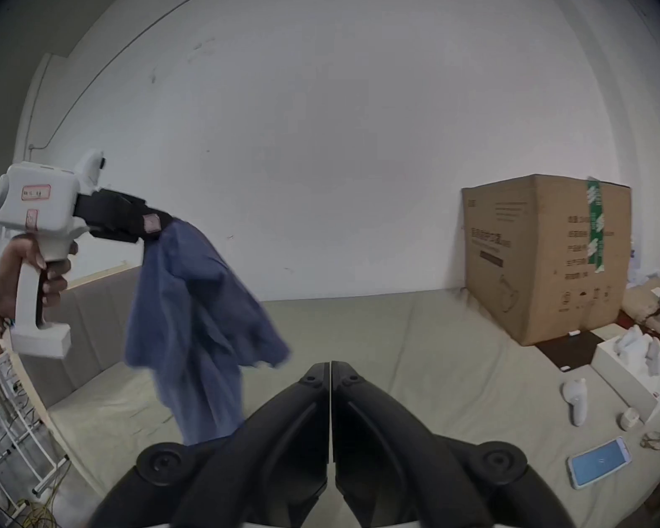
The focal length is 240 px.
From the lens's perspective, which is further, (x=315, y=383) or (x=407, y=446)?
(x=315, y=383)

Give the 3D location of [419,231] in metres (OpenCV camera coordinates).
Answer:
(0.443, -0.159, 1.115)

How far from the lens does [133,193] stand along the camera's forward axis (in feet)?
4.526

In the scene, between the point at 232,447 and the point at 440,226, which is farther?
the point at 440,226

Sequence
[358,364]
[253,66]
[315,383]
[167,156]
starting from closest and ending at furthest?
[315,383] → [358,364] → [253,66] → [167,156]

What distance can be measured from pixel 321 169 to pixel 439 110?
0.685 m

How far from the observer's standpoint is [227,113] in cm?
114.4

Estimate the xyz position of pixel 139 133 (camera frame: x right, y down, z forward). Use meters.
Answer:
(-1.473, -1.018, 1.269)

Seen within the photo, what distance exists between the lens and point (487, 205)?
777mm

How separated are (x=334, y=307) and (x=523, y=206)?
0.857m

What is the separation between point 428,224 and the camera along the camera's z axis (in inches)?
43.23

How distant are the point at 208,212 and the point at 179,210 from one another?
0.859 feet

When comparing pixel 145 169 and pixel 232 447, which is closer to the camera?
pixel 232 447

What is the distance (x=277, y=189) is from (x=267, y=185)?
0.064 meters

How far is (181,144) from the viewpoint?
4.043ft

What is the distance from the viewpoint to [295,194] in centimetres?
118.3

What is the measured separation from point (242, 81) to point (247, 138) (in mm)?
400

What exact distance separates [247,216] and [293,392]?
129.0 cm

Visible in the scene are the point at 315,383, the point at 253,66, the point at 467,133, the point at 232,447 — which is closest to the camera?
the point at 232,447

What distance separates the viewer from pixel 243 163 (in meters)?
1.194

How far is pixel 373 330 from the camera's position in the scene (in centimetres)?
82.0

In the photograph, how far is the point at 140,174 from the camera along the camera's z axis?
52.59 inches

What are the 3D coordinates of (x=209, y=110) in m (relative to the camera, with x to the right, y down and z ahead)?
(-0.744, -0.954, 1.156)
